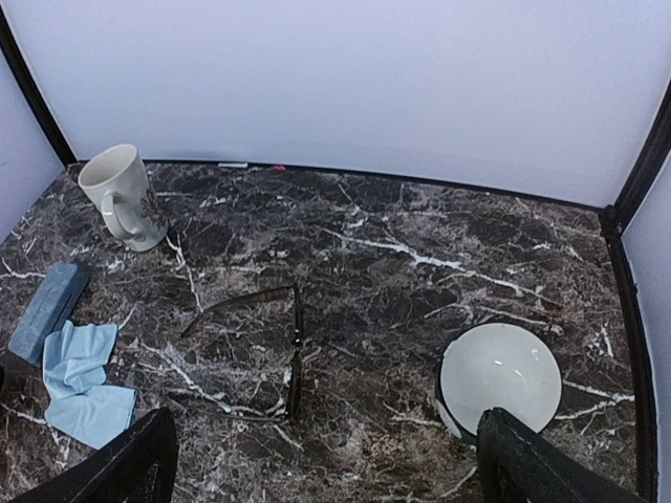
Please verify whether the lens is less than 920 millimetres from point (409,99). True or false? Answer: True.
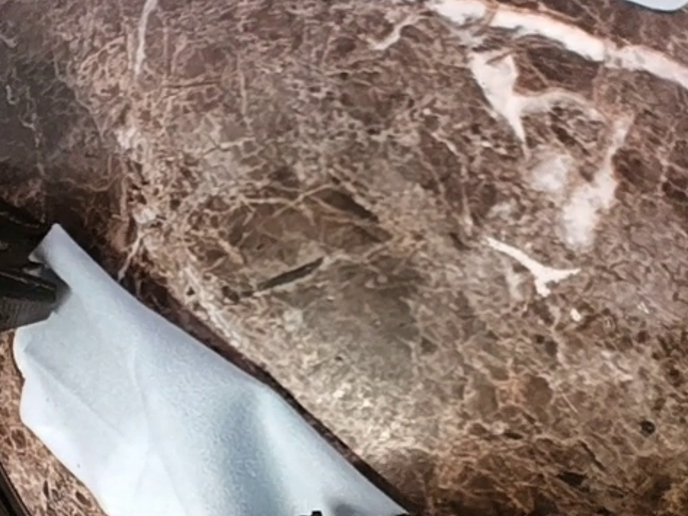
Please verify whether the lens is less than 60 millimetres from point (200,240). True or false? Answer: False.
